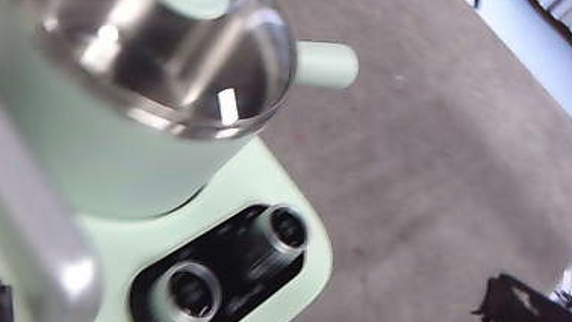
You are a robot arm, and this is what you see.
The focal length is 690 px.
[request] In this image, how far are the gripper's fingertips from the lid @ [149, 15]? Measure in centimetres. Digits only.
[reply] 24.9
